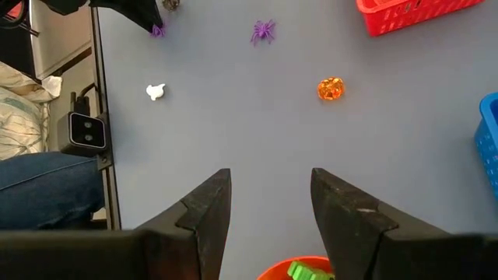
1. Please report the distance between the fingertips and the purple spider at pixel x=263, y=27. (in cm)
around 22.9 cm
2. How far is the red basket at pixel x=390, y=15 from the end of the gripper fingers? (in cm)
around 18.1 cm
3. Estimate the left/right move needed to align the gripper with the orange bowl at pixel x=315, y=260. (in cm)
right by 4.1 cm
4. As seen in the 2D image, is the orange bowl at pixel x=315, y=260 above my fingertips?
no
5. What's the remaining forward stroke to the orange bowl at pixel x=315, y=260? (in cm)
around 4.9 cm
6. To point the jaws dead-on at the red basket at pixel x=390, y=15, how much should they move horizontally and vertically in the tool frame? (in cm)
right by 10.4 cm, up by 7.9 cm
